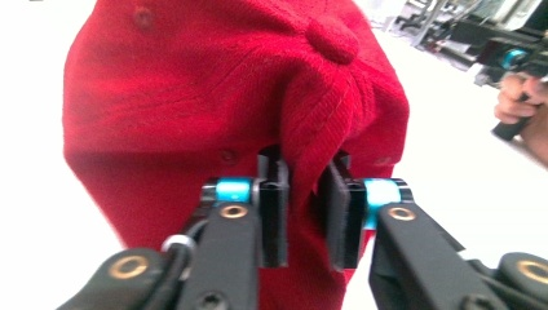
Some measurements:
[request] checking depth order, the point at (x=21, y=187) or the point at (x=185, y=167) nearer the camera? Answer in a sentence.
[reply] That's the point at (x=185, y=167).
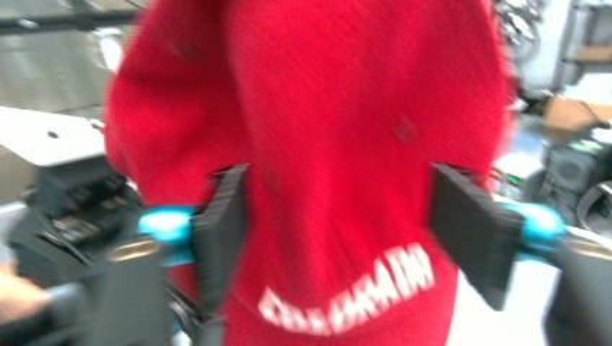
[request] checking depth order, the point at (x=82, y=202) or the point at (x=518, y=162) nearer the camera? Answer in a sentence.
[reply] That's the point at (x=82, y=202).
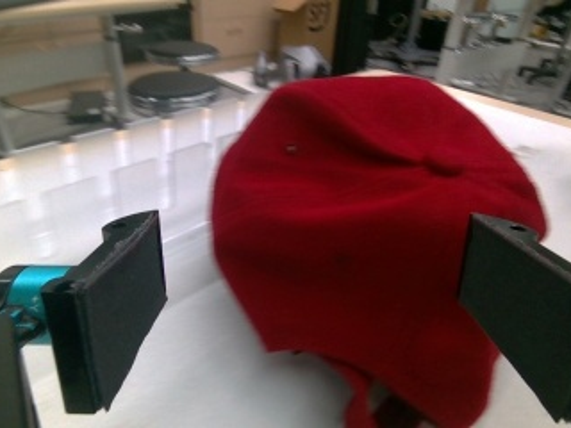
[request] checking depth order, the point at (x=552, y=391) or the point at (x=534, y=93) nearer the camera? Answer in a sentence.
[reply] That's the point at (x=552, y=391).
